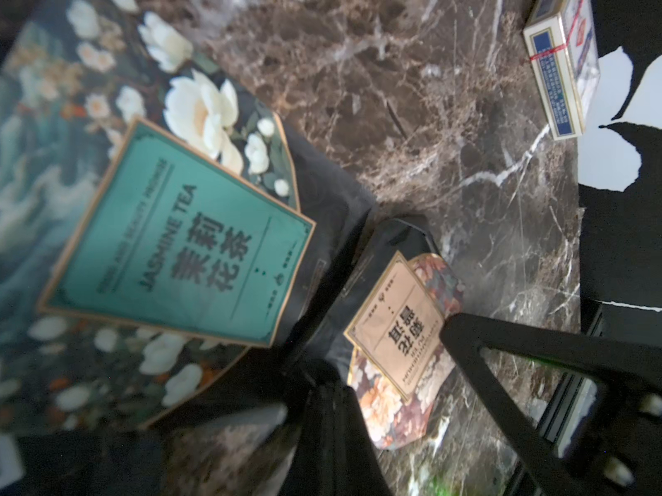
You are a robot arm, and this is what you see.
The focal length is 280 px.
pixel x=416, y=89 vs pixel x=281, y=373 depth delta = 27 mm
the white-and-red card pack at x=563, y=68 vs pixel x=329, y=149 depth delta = 78 mm
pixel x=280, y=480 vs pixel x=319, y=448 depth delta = 24 mm
